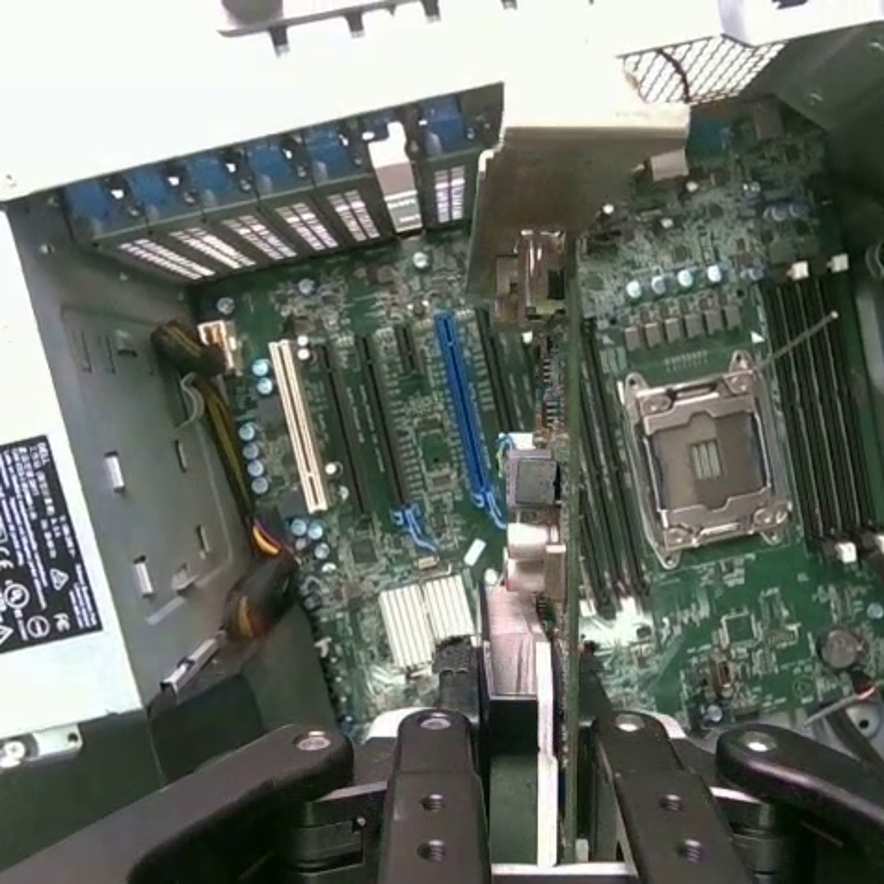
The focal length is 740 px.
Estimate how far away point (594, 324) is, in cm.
37.0
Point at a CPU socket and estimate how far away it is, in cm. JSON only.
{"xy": [709, 475], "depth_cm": 37.6}
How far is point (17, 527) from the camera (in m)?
0.23
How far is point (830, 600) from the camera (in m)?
0.39
